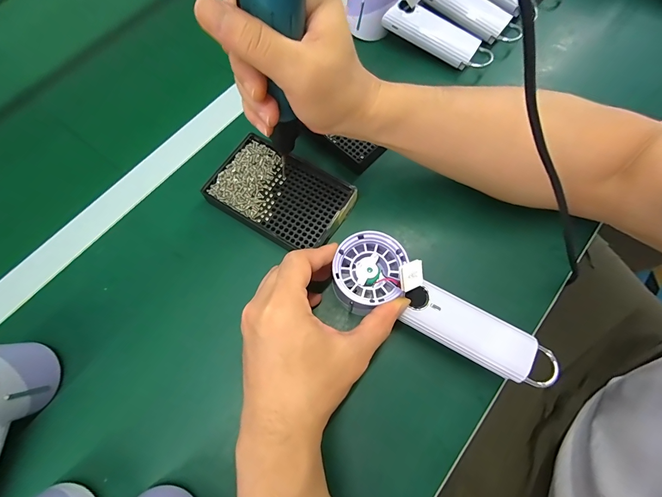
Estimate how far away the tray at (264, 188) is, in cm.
33.7
